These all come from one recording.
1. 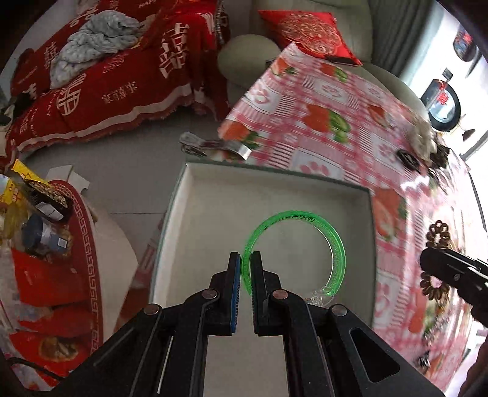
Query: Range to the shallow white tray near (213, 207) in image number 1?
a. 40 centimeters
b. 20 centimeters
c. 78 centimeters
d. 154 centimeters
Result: b.
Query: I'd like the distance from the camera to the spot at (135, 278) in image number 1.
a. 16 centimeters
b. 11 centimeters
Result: a.
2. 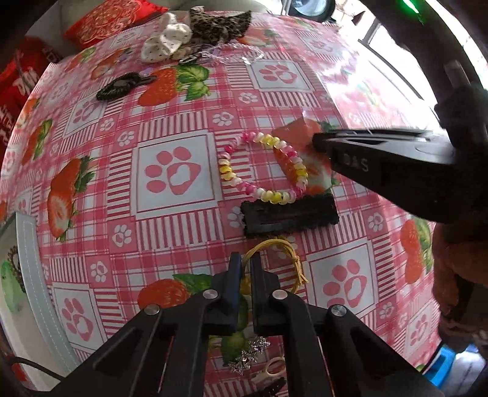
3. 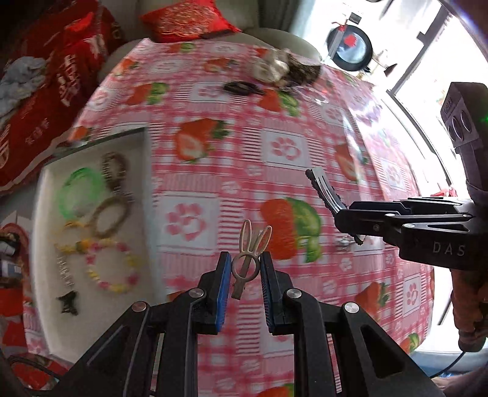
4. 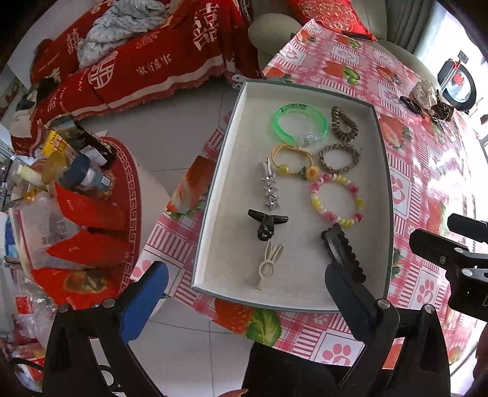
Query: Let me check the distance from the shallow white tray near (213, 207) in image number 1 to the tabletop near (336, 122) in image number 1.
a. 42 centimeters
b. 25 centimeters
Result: b.
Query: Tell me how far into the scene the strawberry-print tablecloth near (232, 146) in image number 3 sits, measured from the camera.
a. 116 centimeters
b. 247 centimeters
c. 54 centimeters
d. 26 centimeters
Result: d.
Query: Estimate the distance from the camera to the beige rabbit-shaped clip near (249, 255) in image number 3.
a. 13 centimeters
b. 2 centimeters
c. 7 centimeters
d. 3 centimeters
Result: a.
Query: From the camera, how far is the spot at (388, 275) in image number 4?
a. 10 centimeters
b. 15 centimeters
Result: b.
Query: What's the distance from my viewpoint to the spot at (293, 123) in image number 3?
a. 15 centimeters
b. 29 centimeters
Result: b.
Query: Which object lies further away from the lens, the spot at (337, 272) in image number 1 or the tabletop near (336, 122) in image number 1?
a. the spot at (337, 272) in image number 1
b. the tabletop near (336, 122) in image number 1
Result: b.
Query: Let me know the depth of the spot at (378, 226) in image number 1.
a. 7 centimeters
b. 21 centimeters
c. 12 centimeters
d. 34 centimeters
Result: b.
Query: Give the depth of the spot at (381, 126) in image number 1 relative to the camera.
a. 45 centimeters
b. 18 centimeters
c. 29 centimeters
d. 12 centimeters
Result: c.
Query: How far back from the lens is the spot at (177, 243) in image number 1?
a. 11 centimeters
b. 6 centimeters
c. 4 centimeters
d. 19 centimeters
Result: d.
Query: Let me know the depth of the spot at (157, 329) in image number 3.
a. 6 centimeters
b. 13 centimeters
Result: a.
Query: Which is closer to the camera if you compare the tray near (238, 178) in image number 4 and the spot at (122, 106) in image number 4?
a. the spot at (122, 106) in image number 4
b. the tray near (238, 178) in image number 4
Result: b.
